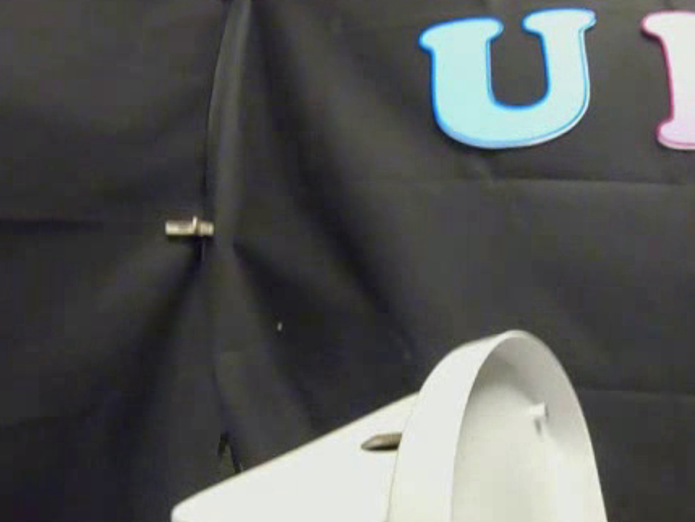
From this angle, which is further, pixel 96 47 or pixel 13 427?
pixel 96 47

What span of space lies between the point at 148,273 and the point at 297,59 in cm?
59.9

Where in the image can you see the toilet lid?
(493,519)

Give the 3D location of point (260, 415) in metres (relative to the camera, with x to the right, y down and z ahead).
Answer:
(-0.202, 0.376, 1.111)

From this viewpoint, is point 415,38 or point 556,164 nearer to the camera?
point 556,164

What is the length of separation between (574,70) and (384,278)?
1.831ft

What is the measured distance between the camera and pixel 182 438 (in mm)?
1040

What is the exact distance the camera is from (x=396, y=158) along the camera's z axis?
0.981m

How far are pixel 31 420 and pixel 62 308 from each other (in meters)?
0.230

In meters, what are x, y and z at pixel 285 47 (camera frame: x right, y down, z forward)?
(-0.163, -0.560, 1.130)

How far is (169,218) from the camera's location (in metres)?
1.063

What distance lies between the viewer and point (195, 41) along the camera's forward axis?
1.145 m

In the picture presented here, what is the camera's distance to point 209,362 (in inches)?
43.82

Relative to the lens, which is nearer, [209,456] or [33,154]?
[33,154]

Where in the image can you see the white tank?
(274,519)

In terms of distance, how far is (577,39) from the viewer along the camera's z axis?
0.840 m

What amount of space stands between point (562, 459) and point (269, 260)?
0.813 m

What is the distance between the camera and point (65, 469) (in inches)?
32.41

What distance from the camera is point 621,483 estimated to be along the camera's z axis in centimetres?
77.2
